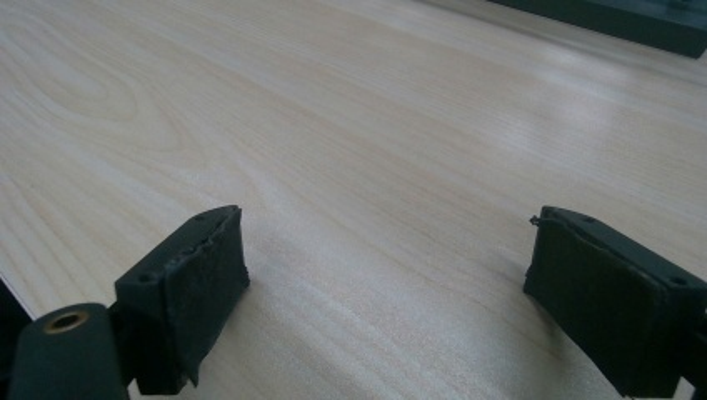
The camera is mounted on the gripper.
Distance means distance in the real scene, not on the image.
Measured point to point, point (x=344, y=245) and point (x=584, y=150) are 3.9 in apart.
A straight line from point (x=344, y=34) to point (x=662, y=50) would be 6.3 in long.
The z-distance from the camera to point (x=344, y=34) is 7.5 in.
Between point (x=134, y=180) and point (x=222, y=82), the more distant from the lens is point (x=222, y=82).
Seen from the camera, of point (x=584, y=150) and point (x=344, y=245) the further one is point (x=584, y=150).
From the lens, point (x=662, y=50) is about 7.1 in away.
